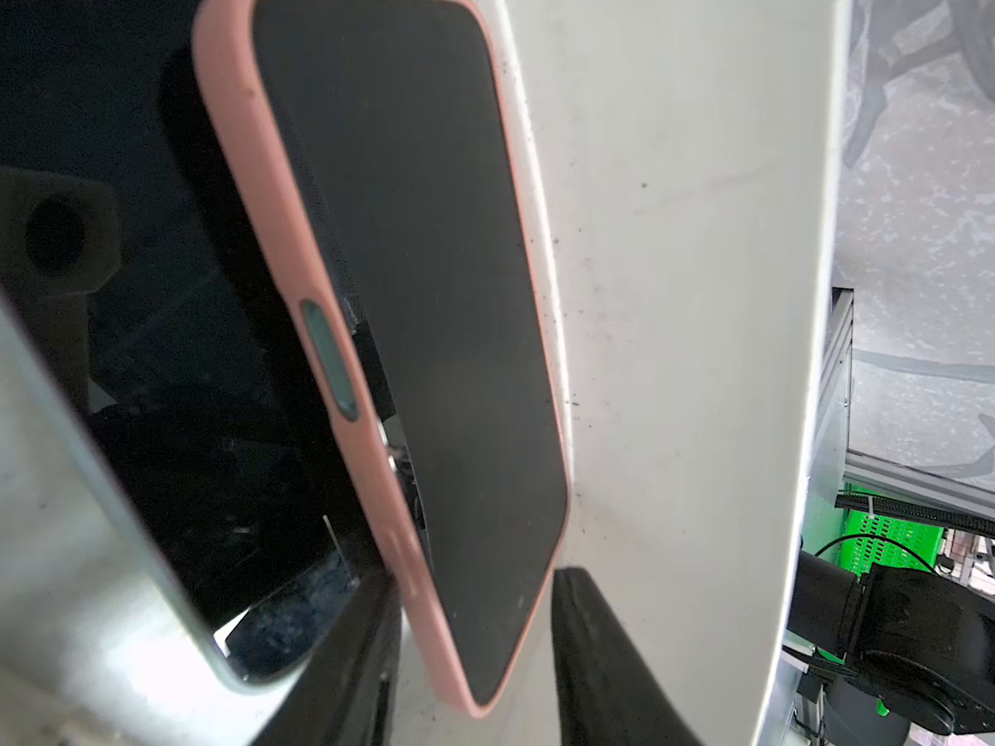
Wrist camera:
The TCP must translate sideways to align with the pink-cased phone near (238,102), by 1.3 inches to the left.
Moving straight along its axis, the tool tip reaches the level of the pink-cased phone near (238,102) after 0.2 inches.
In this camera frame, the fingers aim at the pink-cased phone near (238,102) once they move up.
